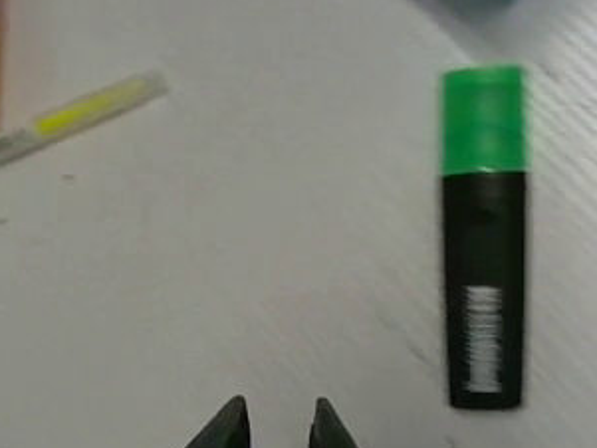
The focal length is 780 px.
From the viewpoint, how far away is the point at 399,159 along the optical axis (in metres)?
0.262

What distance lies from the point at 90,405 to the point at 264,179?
11.0 centimetres

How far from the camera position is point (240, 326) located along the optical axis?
0.902 ft

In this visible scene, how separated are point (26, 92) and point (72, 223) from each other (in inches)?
2.20

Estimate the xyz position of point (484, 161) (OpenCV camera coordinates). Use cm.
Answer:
(5.6, -1.8, 23.7)

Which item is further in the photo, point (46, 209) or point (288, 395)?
point (46, 209)

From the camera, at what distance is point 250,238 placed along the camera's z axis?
277 mm

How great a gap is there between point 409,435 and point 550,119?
110 millimetres

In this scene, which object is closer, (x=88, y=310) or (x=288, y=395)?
(x=288, y=395)

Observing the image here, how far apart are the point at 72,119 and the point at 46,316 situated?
0.076m

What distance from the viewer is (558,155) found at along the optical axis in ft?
0.805

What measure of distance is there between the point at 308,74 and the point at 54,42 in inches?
4.15

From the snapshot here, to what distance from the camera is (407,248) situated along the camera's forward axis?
0.258 metres

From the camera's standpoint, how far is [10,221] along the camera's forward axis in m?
0.312

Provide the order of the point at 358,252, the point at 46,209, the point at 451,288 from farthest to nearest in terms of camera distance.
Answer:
the point at 46,209 > the point at 358,252 > the point at 451,288

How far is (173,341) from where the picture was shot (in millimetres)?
283

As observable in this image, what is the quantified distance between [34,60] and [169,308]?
113mm

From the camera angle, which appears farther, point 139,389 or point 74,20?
point 74,20

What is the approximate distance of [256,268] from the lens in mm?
275

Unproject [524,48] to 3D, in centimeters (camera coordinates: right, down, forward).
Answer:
(7.1, -5.4, 25.2)

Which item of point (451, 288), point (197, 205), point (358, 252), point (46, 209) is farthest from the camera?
point (46, 209)

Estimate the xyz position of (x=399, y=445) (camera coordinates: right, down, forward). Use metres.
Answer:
(0.034, 0.074, 0.252)

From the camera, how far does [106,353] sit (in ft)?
0.959
